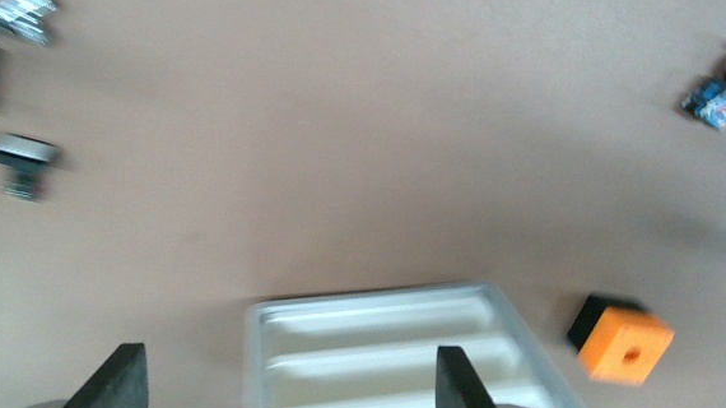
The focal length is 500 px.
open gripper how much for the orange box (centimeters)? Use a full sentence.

For the orange box, the width is 8.5 cm.

